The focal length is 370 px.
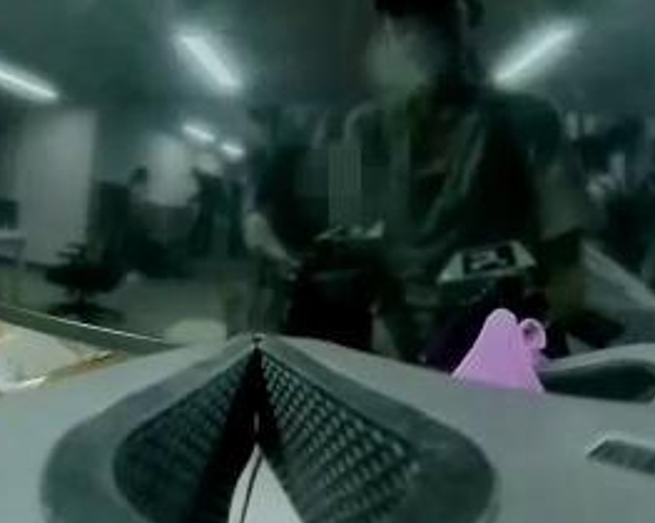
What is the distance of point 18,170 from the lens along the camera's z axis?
0.225 meters

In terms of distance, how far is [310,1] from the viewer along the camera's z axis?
223 mm

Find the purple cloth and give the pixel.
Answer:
(501,349)

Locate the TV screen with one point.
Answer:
(449, 33)

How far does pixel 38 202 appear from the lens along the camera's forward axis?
22.7 centimetres

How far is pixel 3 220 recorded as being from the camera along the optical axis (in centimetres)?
22.6

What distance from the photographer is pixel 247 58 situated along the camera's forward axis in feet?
0.738

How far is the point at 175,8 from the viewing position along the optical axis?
221 mm

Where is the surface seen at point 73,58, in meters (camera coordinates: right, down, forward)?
(-0.198, -0.152, 0.221)

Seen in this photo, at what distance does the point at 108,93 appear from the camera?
0.734 feet

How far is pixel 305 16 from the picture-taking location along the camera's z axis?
224 mm

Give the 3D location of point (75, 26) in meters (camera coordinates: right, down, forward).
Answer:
(-0.202, -0.184, 0.219)
